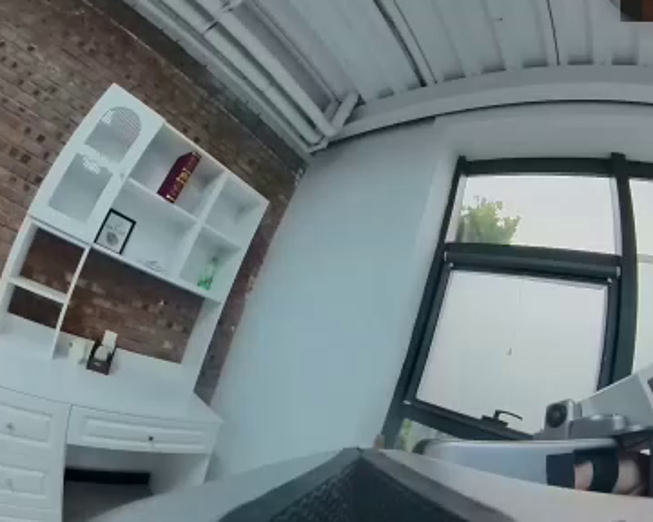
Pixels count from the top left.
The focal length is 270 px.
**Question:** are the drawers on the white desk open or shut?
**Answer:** the drawers on the white desk are shut.

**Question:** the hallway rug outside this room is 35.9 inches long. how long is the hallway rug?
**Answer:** the hallway rug is 35.9 inches long.

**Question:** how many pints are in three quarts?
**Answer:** six pints

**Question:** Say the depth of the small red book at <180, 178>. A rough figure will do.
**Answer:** About 4ft.

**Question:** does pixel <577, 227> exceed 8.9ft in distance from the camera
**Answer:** No

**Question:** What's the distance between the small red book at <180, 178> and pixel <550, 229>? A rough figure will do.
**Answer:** Around 6ft, point to point.

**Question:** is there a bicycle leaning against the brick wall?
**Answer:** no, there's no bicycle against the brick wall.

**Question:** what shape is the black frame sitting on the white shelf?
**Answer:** rectangular

